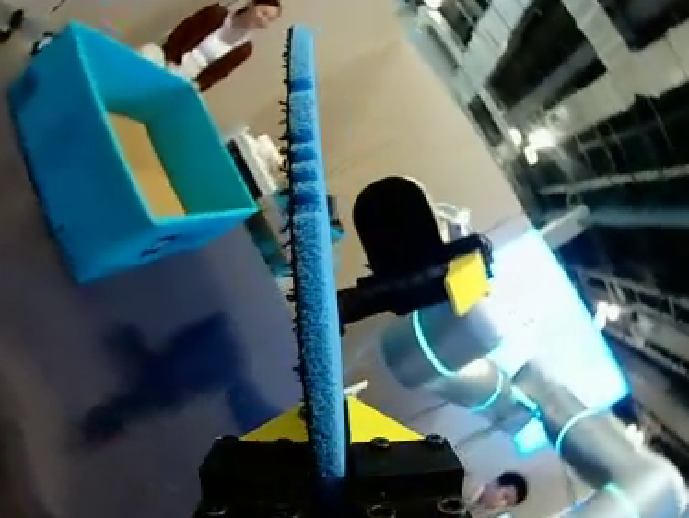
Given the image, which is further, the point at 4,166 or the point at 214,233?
the point at 214,233

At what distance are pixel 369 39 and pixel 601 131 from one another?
403.8 centimetres

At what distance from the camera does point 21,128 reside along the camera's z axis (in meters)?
0.347

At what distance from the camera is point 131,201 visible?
0.346 metres

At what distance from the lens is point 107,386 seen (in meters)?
0.351

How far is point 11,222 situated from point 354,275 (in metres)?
2.161

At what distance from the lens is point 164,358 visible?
47.1cm

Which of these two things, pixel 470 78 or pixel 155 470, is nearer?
pixel 155 470

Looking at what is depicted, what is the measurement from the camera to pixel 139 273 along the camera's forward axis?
500 mm

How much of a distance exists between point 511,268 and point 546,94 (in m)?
4.544

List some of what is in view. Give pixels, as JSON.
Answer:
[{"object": "insole", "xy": [310, 244]}]

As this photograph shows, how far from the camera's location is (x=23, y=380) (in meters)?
0.248

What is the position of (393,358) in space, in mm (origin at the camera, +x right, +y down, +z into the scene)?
(66, 134, 510)

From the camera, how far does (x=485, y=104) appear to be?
20.449 feet

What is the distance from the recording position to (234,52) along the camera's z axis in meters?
1.950

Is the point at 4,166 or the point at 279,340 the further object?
the point at 279,340

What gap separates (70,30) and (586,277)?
739.4cm

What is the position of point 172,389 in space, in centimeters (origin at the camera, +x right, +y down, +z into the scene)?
(-22.3, 17.1, 45.2)
